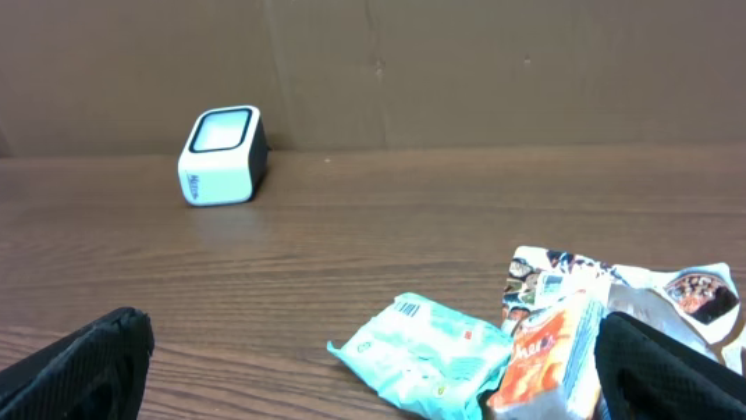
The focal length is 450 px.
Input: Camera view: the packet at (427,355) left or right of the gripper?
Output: Right.
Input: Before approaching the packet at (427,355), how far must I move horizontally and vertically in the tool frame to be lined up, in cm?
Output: Right: 2.9 centimeters and down: 15.7 centimeters.
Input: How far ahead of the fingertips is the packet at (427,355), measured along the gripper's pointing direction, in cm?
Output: Approximately 14.1 centimeters.
